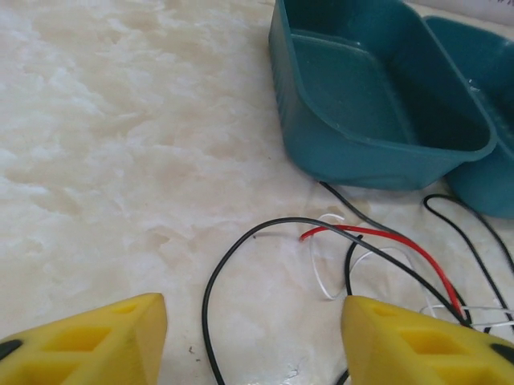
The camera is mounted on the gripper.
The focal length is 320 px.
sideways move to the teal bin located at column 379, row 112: 129 millimetres right
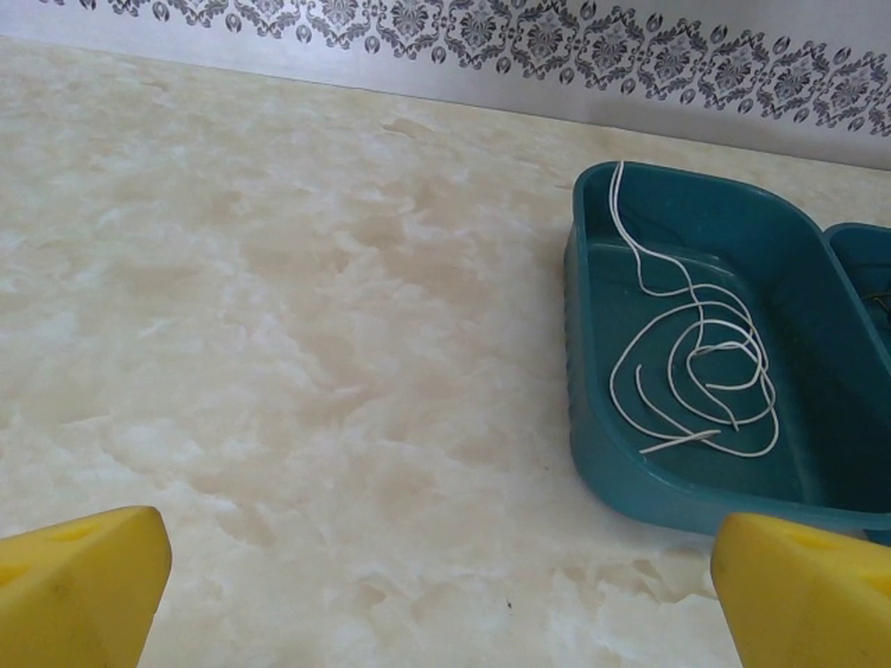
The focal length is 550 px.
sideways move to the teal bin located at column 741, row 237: 216 millimetres right
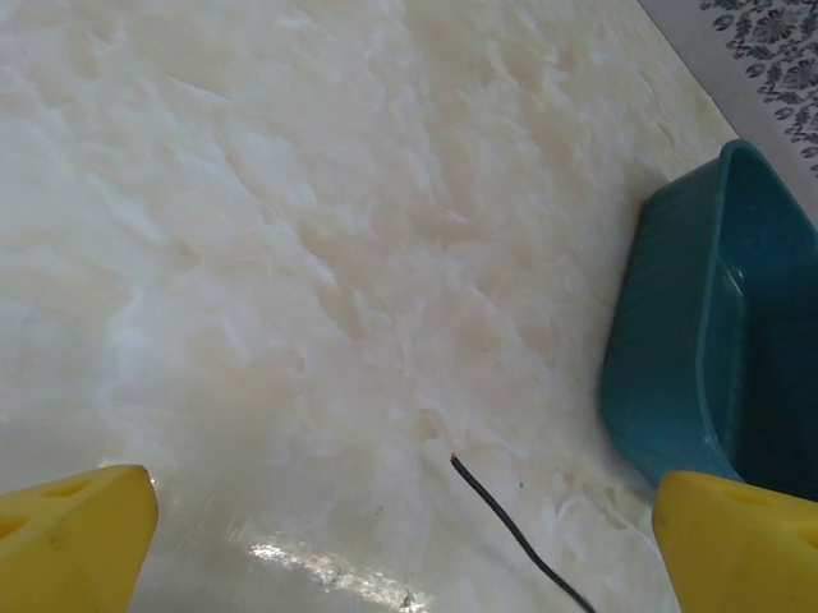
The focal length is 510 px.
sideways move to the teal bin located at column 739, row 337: 266 millimetres right
